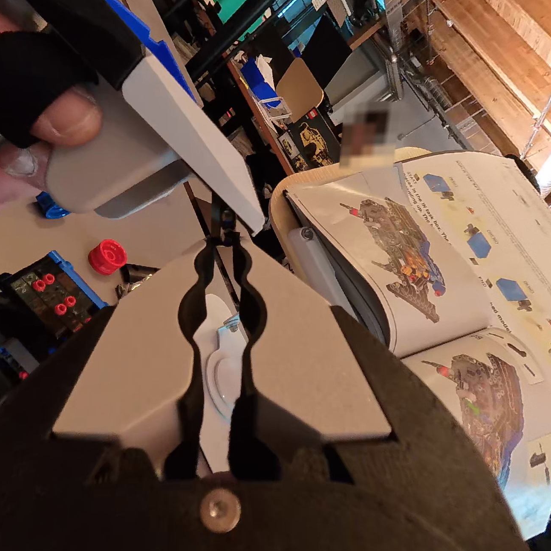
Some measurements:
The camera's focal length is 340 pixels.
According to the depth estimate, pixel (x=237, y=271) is 127 millimeters from the camera.
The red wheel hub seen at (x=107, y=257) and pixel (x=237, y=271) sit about 232 millimeters from each other.
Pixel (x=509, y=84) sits 5173 millimeters from the camera.
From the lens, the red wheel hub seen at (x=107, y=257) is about 306 millimeters away.
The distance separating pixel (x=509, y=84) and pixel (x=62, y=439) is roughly 6527 millimeters.
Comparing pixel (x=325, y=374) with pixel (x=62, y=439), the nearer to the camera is pixel (x=62, y=439).
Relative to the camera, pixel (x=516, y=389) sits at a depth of 291 millimeters.
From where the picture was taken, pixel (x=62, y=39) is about 93 millimeters away.
